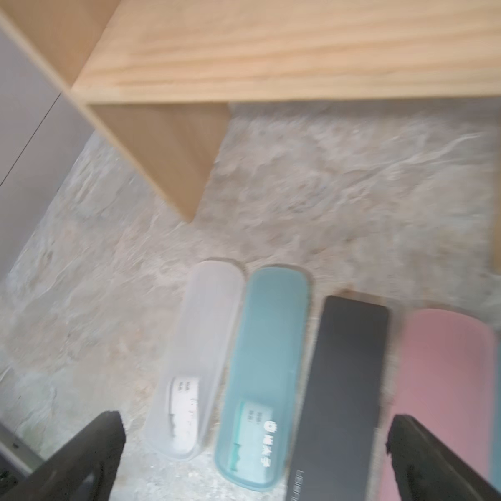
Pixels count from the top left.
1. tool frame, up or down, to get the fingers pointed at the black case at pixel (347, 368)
down
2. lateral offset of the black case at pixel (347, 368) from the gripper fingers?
right by 9.3 cm
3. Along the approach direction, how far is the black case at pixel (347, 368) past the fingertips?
15.2 cm
